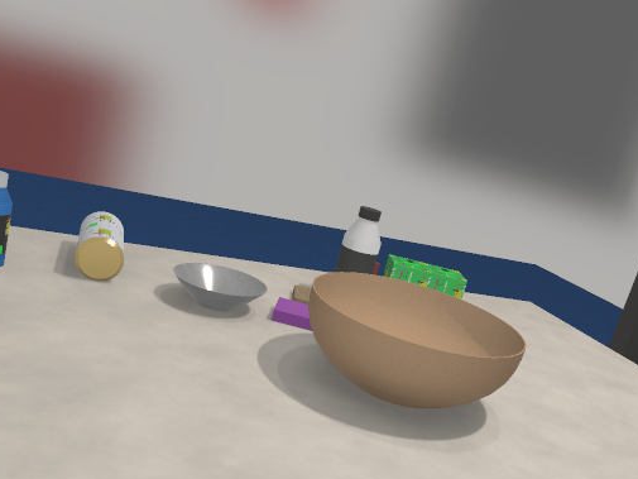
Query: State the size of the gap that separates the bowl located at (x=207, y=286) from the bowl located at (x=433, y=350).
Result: 3 inches.
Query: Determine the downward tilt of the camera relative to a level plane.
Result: 12 deg.
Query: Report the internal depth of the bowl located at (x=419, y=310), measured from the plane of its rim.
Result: 3 inches.
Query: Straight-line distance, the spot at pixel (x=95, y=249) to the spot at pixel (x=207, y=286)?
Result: 6 inches.
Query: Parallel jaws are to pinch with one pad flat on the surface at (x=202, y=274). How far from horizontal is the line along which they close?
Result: 45 deg.
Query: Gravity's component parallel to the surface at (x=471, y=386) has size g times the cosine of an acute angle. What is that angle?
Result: 20 deg.
